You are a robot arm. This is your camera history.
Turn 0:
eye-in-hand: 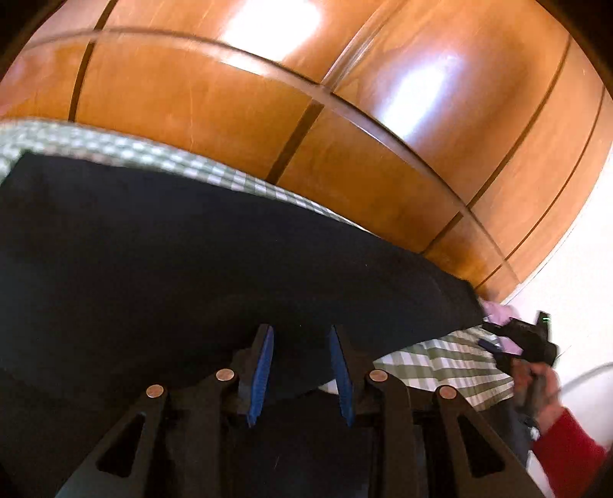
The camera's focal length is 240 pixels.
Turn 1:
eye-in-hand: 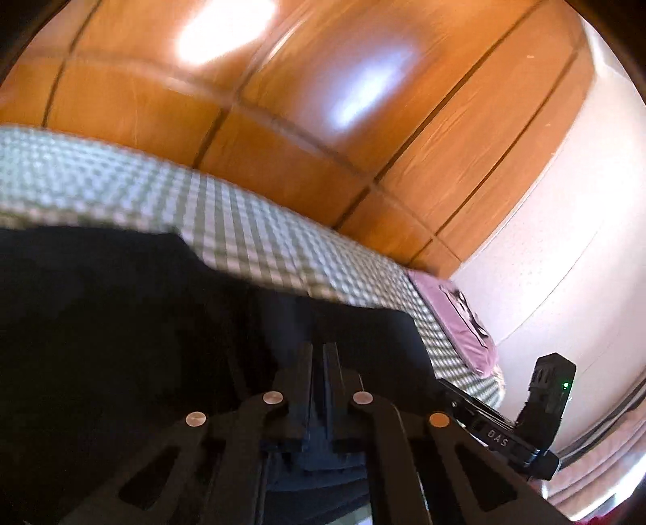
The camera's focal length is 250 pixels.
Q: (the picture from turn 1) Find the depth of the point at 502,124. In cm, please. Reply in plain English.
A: The point at 502,124 sits about 54.2 centimetres away.
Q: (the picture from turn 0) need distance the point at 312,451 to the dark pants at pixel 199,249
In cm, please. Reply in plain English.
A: Approximately 15.6 centimetres.
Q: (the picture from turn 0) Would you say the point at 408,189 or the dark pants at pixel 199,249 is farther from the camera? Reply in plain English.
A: The point at 408,189 is further.
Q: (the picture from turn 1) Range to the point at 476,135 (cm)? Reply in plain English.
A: Close to 55.9 centimetres.
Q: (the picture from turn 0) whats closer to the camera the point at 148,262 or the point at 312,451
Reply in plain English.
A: The point at 312,451.
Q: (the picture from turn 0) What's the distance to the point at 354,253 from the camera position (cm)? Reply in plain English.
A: Depth: 26.8 centimetres.
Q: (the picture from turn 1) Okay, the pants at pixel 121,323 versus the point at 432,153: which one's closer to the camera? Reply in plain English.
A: The pants at pixel 121,323 is in front.
